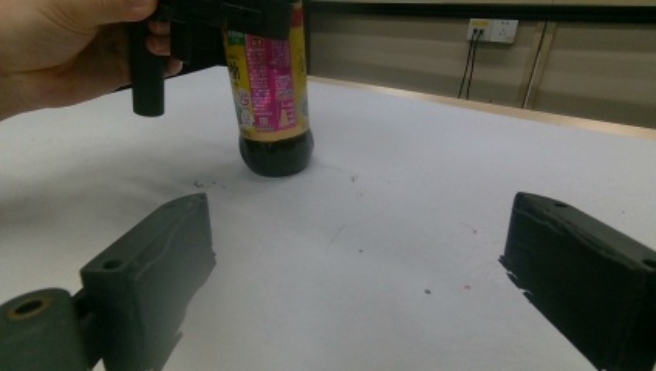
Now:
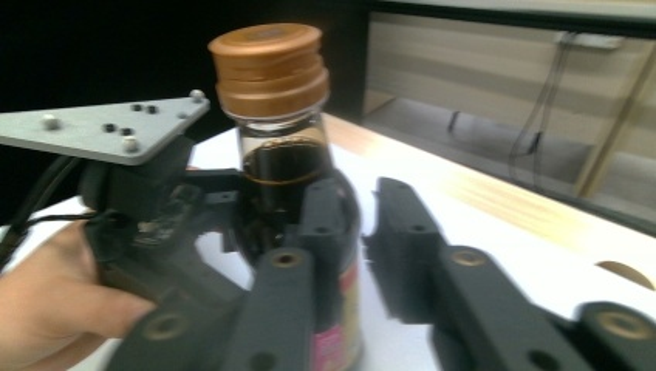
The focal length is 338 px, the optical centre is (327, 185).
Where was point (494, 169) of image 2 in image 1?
hidden
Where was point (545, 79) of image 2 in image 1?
[463, 73]
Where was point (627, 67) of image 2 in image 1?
[522, 58]
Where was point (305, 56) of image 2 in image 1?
out of view
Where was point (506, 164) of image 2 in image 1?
hidden
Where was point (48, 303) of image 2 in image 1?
out of view
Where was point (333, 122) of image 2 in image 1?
hidden
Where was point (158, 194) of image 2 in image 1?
out of view
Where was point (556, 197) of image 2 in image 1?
hidden
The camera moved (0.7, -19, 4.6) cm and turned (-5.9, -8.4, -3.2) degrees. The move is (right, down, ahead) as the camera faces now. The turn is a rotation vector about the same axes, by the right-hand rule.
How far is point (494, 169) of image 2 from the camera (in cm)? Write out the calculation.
In image 1: hidden, so can't triangulate
Depth by eye ≈ 156.0 cm
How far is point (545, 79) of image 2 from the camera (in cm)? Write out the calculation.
In image 1: (463, 73)
Lens distortion: small
With the camera's turn undone = (463, 73) rotated by (5.9, 8.4, 3.2) degrees = (540, 33)
Parallax in y = 33 − 79 = -46 px
Pixels from centre = 33 − 185 = -152 px
Depth = (focal length × move down − pixels from centre × move ahead) ÷ parallax = (338 × (-19) − (-152) × 4.6) ÷ (-46) = (-6422 − (-699.2)) ÷ (-46) = -5722.8 ÷ (-46) = 124.4 cm
